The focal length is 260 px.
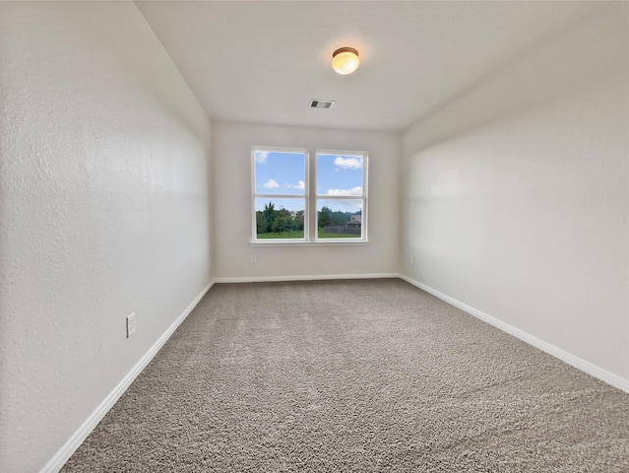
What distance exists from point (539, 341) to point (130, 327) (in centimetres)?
294

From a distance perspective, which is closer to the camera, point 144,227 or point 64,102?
point 64,102

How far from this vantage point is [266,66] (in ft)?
7.56

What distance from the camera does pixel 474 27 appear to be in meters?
1.82

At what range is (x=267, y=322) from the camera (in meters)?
2.49

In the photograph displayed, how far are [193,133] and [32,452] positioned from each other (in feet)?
8.95

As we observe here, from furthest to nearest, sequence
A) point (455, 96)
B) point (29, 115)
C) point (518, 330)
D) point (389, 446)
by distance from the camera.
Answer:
point (455, 96) > point (518, 330) > point (389, 446) > point (29, 115)

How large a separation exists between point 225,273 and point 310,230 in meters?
1.46

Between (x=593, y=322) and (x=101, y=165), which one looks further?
(x=593, y=322)

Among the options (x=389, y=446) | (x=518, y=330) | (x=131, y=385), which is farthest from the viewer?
(x=518, y=330)

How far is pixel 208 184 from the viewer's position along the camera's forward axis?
139 inches

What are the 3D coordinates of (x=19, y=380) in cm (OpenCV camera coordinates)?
(-101, 49, 88)

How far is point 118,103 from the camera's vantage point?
146 cm

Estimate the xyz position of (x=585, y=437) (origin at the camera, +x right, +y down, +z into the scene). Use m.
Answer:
(1.26, 0.93, 1.20)

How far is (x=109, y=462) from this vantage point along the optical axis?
41.7 inches

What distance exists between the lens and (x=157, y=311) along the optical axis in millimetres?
1965

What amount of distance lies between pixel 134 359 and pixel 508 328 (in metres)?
2.93

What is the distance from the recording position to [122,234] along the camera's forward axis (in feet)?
4.91

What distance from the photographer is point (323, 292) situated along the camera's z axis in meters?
3.49

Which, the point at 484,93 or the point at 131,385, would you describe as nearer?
the point at 131,385

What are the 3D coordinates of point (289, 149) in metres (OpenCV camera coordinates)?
(-0.38, -1.34, 3.97)

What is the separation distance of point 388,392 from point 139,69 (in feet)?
8.38

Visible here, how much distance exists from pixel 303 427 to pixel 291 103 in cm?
310
